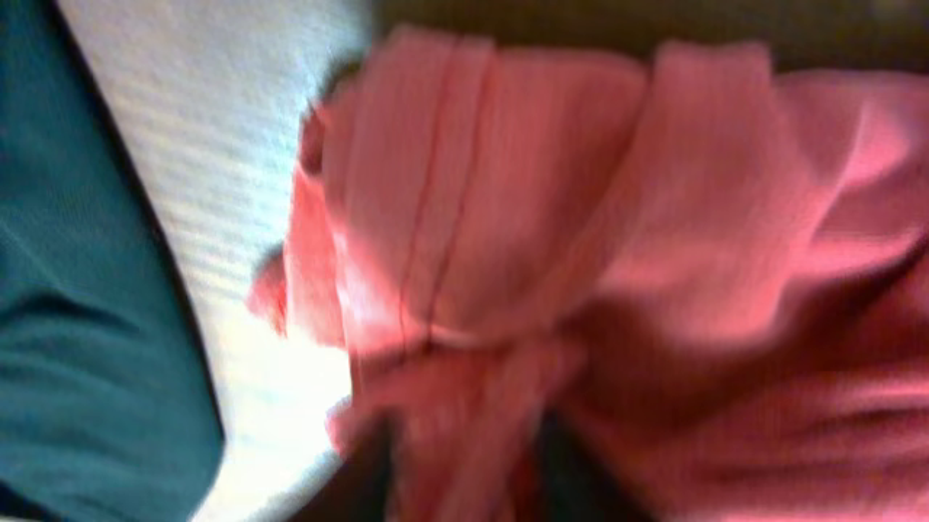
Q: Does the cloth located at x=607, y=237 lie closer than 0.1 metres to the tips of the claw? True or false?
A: True
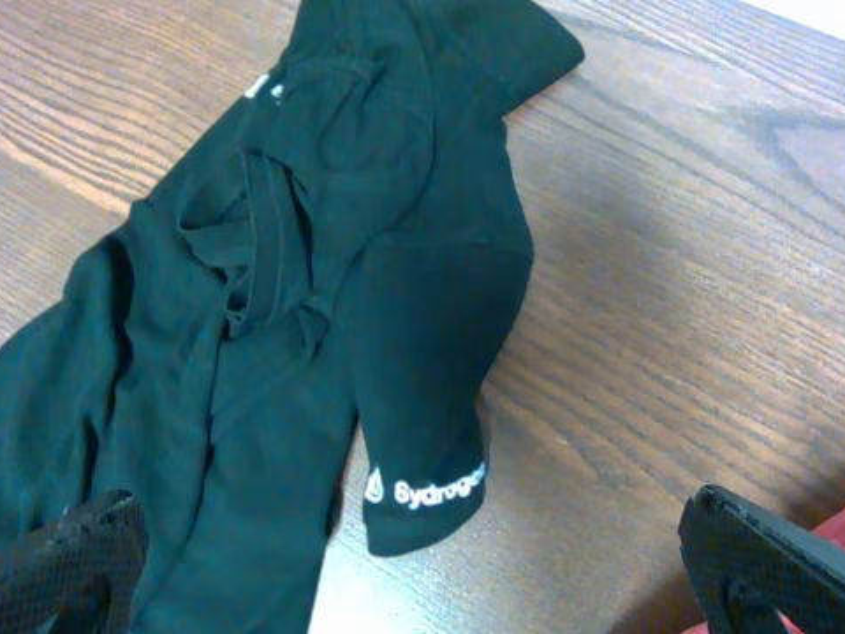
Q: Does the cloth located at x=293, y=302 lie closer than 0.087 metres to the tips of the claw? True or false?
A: False
